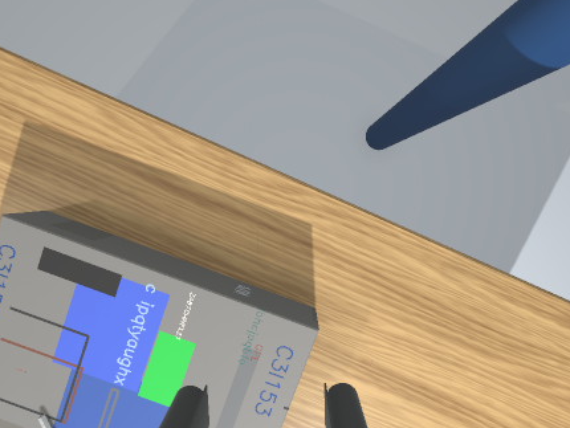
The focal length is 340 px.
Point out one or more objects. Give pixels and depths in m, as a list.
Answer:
- box [115,354]: 0.199 m

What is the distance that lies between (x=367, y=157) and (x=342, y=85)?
24.6 cm

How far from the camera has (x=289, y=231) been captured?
0.228 meters

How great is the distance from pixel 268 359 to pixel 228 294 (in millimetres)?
44

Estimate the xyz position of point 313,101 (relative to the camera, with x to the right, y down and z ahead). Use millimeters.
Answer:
(92, -368, 1125)

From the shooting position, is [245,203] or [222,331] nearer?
[222,331]

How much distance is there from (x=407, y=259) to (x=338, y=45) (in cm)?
105.7

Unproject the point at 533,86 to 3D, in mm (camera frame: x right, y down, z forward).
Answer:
(796, -408, 1101)

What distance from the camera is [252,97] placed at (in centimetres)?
113.0

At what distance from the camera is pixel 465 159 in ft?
3.686

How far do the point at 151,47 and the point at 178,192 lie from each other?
1.109 meters

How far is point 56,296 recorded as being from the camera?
0.648 feet

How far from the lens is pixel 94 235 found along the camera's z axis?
217mm

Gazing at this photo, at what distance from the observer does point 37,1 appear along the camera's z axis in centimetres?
113.0

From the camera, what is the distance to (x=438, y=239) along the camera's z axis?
114.5cm

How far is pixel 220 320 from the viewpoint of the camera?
7.70 inches
